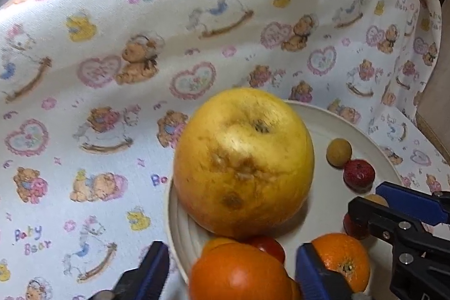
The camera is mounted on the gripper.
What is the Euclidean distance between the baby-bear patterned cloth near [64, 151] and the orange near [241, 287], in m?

about 0.162 m

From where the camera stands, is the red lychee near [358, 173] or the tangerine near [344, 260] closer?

the tangerine

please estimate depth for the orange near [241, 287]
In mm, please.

about 98 mm

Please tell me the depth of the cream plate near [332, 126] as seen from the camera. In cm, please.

about 22.1 cm

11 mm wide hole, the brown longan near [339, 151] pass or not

no

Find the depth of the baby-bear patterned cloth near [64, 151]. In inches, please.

about 6.5 in

